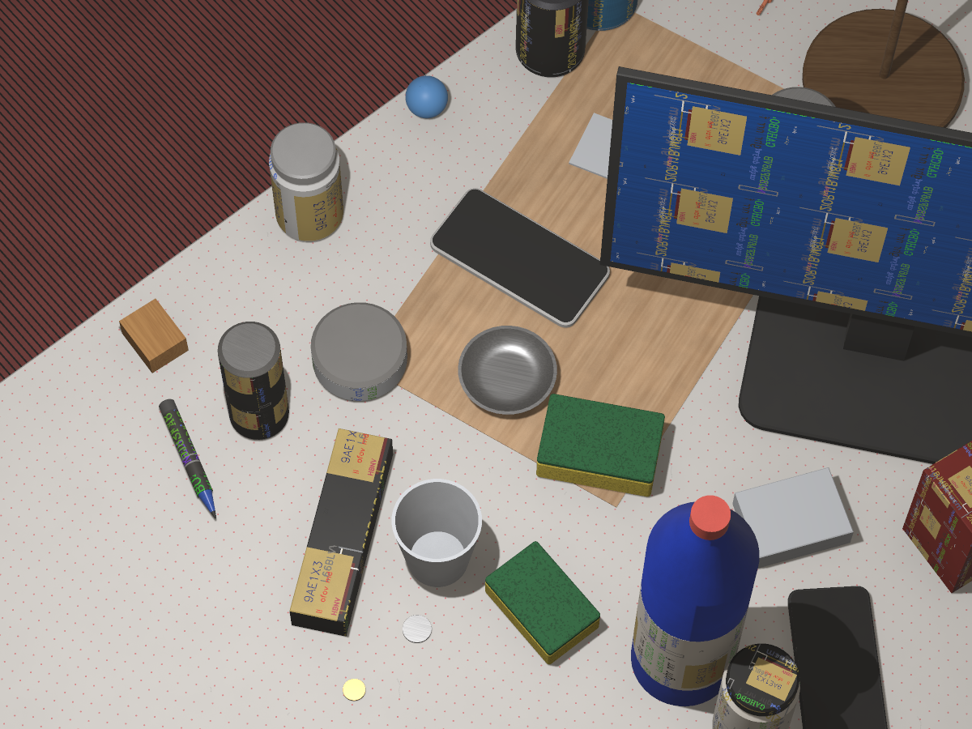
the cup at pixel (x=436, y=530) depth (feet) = 8
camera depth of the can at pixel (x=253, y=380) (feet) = 8
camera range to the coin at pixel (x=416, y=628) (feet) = 8
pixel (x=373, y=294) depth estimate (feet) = 8
